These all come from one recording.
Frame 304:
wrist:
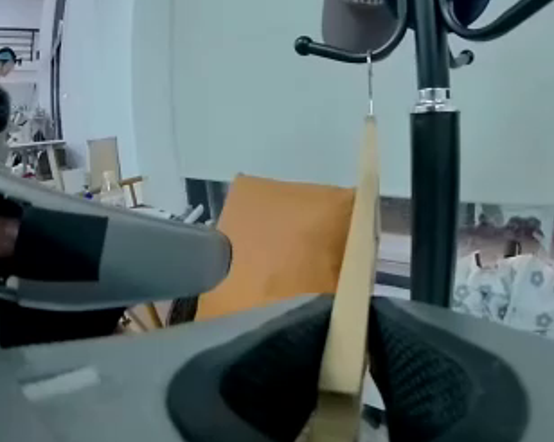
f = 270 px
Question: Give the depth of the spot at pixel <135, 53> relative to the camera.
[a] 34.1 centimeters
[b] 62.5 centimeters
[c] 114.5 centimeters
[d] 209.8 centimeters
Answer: c

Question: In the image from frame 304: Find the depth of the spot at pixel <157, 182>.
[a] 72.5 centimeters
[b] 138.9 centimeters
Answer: b

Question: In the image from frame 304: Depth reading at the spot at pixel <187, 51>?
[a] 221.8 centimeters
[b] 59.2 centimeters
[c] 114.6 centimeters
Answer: c

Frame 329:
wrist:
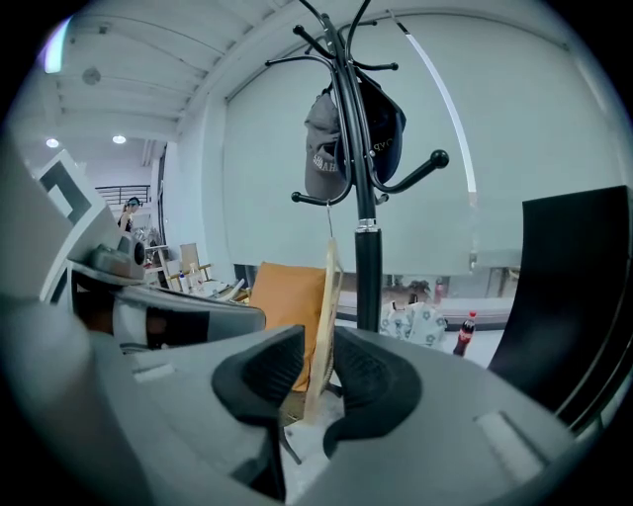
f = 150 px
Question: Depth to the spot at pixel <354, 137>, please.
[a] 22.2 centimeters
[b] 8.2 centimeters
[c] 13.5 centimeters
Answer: a

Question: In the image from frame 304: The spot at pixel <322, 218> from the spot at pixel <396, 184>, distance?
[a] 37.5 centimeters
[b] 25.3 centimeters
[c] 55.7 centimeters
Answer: b

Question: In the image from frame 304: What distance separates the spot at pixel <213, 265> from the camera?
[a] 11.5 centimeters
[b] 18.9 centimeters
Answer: a

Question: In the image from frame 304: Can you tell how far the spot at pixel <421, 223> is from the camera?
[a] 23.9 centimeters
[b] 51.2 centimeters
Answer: a

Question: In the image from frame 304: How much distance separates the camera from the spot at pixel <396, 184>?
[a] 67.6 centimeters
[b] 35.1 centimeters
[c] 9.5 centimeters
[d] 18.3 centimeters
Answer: a

